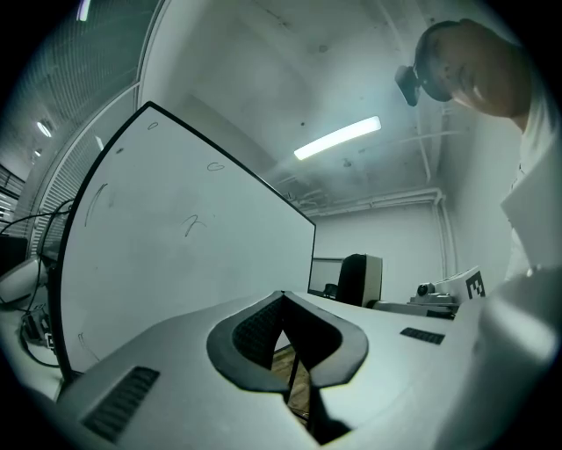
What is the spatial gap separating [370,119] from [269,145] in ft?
6.906

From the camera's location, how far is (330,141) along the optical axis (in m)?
1.476

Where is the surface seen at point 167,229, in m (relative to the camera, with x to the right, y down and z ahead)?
(-0.336, 0.014, 0.321)

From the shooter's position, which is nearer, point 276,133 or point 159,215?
point 159,215

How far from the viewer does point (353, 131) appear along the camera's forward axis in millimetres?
1272

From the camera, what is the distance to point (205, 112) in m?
1.819

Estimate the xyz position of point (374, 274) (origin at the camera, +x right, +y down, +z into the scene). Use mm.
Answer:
(96, 51, 115)

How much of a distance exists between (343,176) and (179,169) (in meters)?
2.594

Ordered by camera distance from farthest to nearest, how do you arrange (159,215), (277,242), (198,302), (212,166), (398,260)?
(398,260) > (277,242) > (212,166) > (198,302) > (159,215)

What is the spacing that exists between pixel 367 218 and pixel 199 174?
306.0cm

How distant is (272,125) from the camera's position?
2200 mm

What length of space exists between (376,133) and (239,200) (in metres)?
2.305

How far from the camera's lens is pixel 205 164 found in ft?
1.405

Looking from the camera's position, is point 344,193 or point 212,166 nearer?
point 212,166

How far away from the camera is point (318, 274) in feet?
9.181

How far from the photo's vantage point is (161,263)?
29.5 cm

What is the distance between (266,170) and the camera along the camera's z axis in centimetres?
295.5
